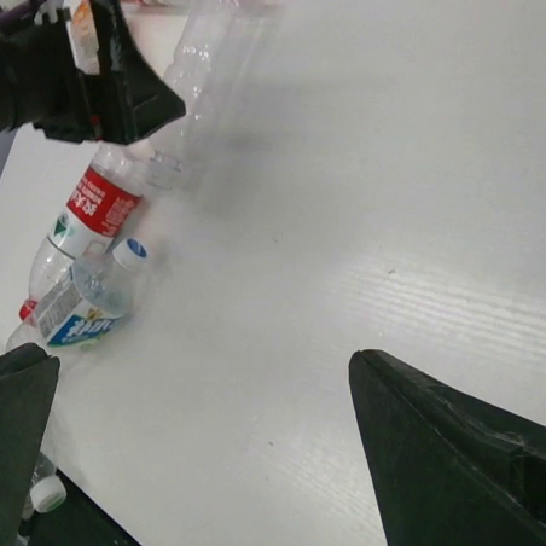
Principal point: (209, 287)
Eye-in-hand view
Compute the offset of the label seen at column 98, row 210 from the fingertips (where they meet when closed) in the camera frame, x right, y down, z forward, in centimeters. (-11.1, -9.7, 38.5)
